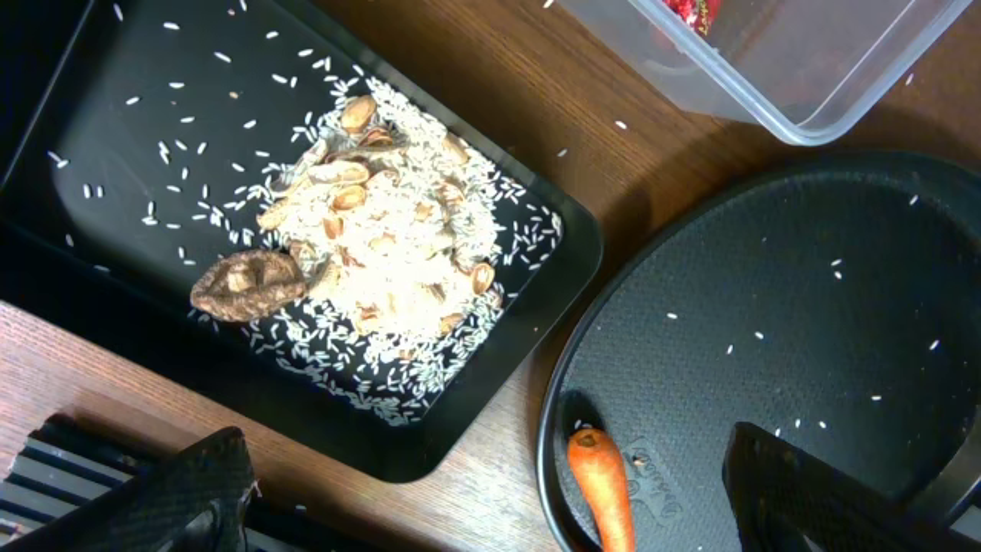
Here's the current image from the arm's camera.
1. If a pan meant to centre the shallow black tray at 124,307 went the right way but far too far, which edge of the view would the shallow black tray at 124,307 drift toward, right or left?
right
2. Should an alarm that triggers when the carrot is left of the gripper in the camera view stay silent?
yes
